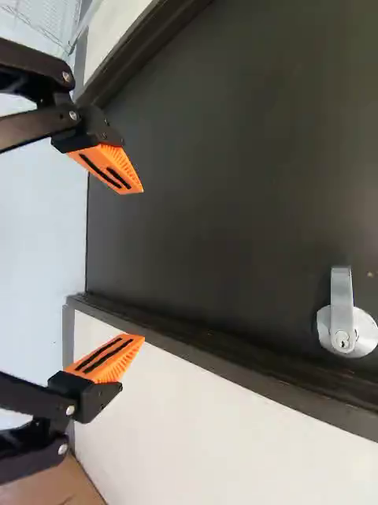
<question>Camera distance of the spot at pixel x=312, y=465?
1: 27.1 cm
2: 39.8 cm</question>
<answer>1</answer>
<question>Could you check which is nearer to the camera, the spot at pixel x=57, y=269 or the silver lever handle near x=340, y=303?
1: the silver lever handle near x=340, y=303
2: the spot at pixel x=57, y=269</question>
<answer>1</answer>
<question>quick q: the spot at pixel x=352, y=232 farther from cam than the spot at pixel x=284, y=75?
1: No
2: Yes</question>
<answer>1</answer>
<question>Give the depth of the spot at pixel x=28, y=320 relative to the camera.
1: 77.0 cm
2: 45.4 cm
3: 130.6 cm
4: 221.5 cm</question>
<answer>1</answer>
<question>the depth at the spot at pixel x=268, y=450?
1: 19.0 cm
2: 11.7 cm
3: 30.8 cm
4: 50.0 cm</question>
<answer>3</answer>
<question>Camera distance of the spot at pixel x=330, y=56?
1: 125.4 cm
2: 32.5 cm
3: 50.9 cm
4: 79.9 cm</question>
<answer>2</answer>
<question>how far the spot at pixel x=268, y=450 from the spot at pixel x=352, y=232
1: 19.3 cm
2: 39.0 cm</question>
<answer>2</answer>
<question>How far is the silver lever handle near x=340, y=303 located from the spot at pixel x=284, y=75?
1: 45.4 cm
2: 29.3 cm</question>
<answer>1</answer>
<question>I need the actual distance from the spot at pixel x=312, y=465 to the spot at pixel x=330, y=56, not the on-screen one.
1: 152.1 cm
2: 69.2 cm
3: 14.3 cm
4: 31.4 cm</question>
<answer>2</answer>
